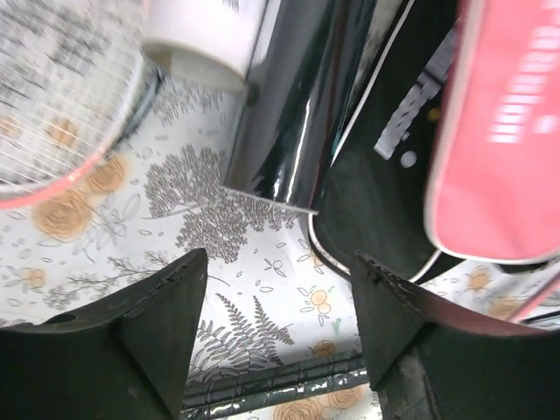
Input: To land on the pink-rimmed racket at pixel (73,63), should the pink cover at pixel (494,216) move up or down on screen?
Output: Up
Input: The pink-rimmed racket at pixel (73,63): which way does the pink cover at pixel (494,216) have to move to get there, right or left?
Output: Left
